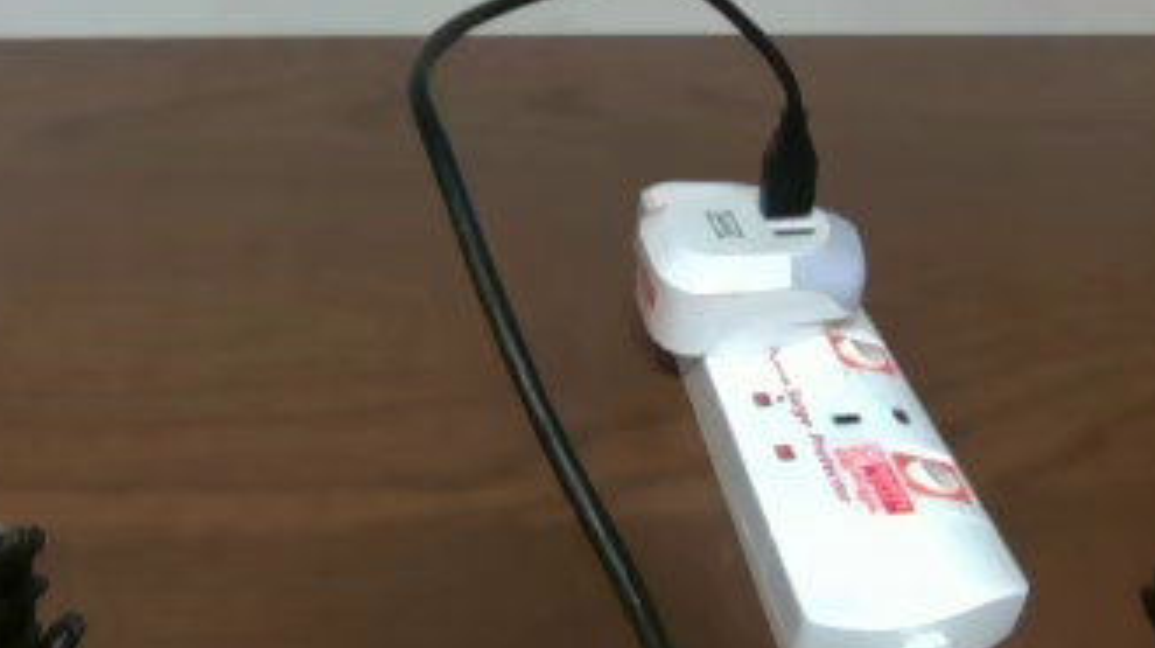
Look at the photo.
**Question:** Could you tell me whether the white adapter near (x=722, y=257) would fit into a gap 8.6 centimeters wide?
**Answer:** Yes.

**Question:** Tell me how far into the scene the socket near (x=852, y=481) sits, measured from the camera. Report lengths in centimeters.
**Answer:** 30.4 centimeters.

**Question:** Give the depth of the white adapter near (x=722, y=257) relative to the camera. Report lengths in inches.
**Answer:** 13.5 inches.

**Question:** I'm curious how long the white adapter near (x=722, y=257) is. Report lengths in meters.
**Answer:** 0.069 meters.

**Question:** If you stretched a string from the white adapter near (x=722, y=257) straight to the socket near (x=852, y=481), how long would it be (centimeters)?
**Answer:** 7.6 centimeters.

